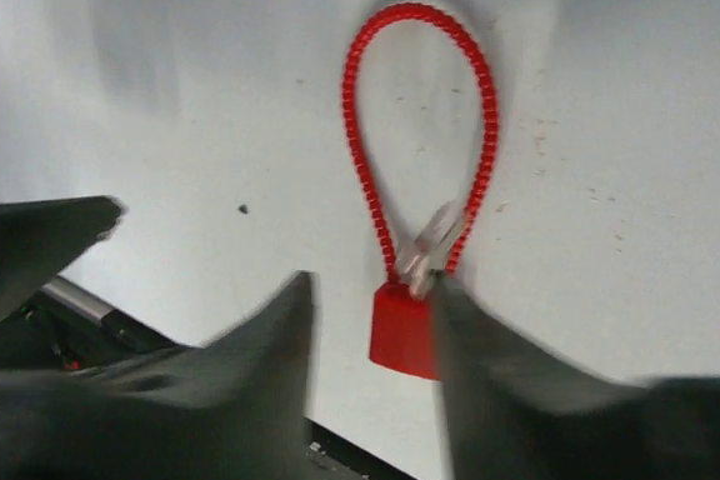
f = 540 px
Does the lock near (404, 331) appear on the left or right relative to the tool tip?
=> The answer is right.
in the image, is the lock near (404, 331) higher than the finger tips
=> No.
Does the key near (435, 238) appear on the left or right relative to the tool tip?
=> The answer is right.
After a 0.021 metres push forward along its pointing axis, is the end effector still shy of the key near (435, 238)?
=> yes
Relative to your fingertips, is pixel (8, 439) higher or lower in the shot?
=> In the shot, pixel (8, 439) appears lower than the fingertips.
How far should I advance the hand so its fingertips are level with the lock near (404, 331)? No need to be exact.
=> 0.02 metres ahead.
